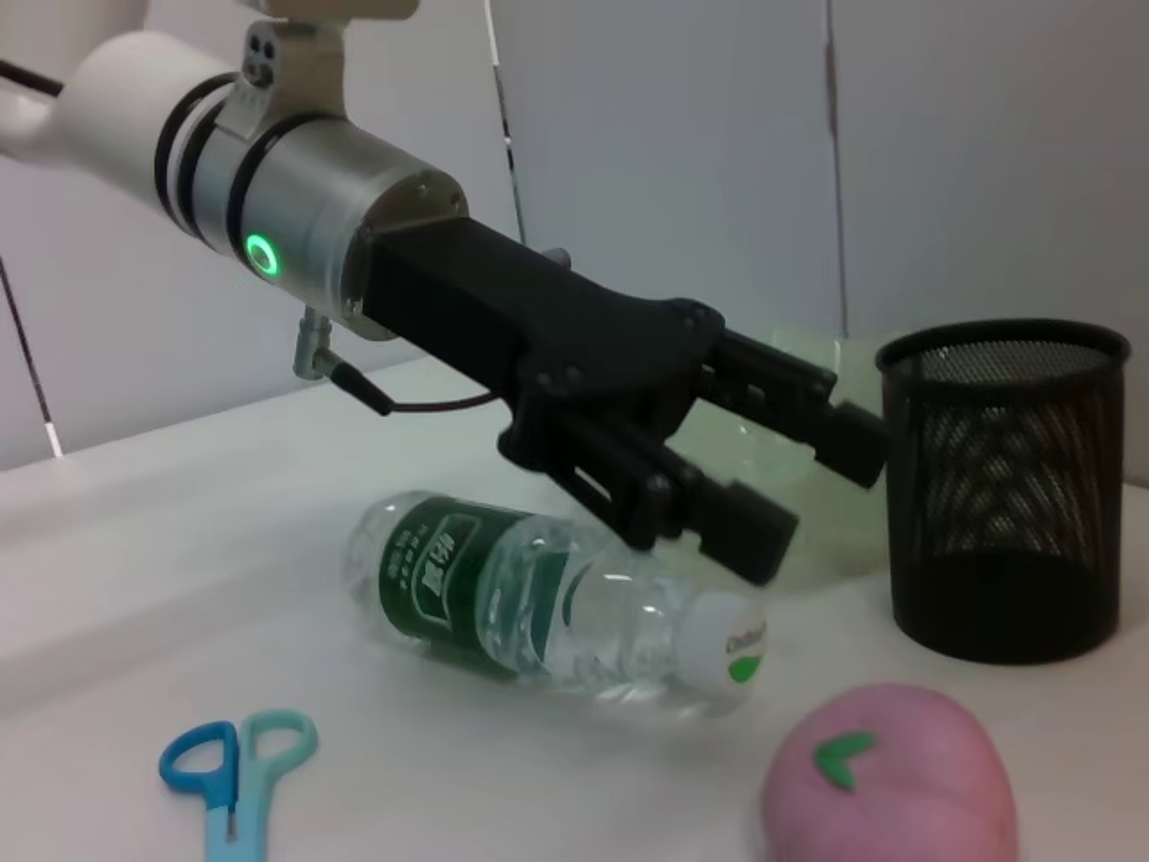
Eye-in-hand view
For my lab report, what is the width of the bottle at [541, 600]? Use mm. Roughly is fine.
about 59 millimeters
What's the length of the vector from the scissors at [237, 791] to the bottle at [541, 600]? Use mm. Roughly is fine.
about 117 millimeters
